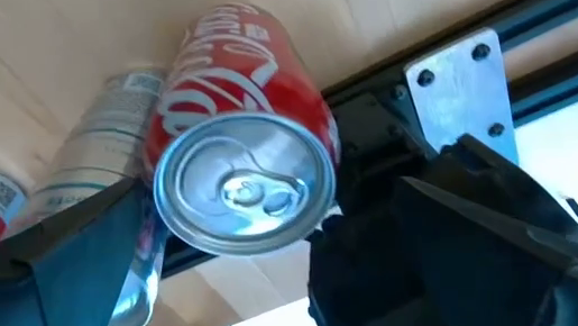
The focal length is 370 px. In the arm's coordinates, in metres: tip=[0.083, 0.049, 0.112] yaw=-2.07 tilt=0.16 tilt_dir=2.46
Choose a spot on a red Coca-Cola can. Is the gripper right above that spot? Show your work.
Red Coca-Cola can: at (241, 159)
Where the gripper would land: (275, 193)
Offset right in the image ≈ -0.011 m
Offset up in the image ≈ 0.011 m
Image right, in the arm's axes = (cos(yaw), sin(yaw)) = (cos(-2.07), sin(-2.07)) = (-0.479, -0.878)
Image up, in the arm's axes = (-sin(yaw), cos(yaw)) = (0.878, -0.479)
Move = offset right × image right + offset up × image up = -0.011 × (-0.479, -0.878) + 0.011 × (0.878, -0.479) = (0.015, 0.004) m
Goal = tip + move = (0.083, 0.049) + (0.015, 0.004) = (0.098, 0.053) m
Distance to move = √(0.015² + 0.004²) = 0.016 m
Lined up (within 0.02 m)? 0.016 < 0.02, so yes
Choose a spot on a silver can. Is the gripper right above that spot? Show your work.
Silver can: at (102, 143)
Where the gripper would land: (275, 193)
Offset right in the image ≈ -0.067 m
Offset up in the image ≈ -0.006 m, after correcting for the viewing angle (in raw pixels, the point is above the landing spot)
Image right, in the arm's axes = (cos(yaw), sin(yaw)) = (cos(-2.07), sin(-2.07)) = (-0.479, -0.878)
Image up, in the arm's axes = (-sin(yaw), cos(yaw)) = (0.878, -0.479)
Move = offset right × image right + offset up × image up = -0.067 × (-0.479, -0.878) + (-0.006) × (0.878, -0.479) = (0.027, 0.062) m
Goal = tip + move = (0.083, 0.049) + (0.027, 0.062) = (0.110, 0.111) m
Distance to move = √(0.027² + 0.062²) = 0.068 m
Lined up (within 0.02 m)? 0.068 ≥ 0.02, so no
